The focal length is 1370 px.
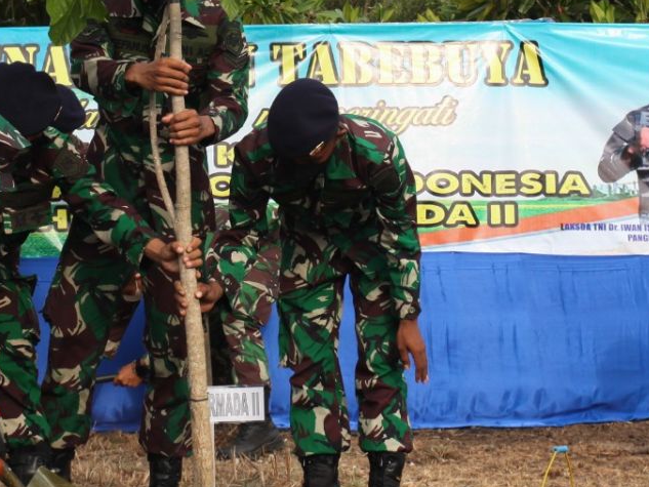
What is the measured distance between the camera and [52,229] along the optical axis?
24.8 ft

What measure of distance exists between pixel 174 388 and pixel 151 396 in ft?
0.35

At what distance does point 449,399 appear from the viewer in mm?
7806

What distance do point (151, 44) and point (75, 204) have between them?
29.3 inches

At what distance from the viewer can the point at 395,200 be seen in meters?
5.23

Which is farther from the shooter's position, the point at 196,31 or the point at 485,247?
the point at 485,247

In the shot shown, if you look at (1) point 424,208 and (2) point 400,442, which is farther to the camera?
(1) point 424,208

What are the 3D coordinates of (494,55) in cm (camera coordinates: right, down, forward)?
(96, -107, 786)

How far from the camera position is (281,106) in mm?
4897

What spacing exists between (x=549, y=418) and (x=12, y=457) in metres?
3.40

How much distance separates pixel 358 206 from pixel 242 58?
80 centimetres

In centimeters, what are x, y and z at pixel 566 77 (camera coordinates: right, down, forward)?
(138, -95, 793)

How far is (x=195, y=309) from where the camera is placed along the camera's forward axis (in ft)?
14.3

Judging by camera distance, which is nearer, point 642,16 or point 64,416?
point 64,416

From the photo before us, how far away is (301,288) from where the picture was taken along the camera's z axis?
5420 millimetres

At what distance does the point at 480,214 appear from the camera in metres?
7.81

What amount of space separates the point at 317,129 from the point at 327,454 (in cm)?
130

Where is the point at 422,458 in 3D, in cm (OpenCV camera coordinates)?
(50, 110, 706)

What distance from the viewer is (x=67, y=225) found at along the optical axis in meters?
7.54

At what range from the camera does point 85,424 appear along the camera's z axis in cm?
566

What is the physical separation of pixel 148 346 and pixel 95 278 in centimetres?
36
